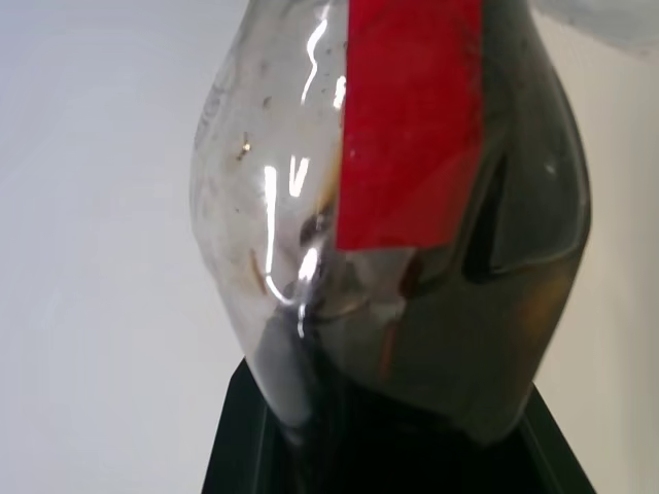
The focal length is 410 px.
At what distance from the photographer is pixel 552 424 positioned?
7.1cm

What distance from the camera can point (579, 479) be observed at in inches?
2.48

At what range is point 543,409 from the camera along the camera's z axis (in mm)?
75

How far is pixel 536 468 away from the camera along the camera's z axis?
6.0 cm

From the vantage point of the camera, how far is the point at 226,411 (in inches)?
2.54
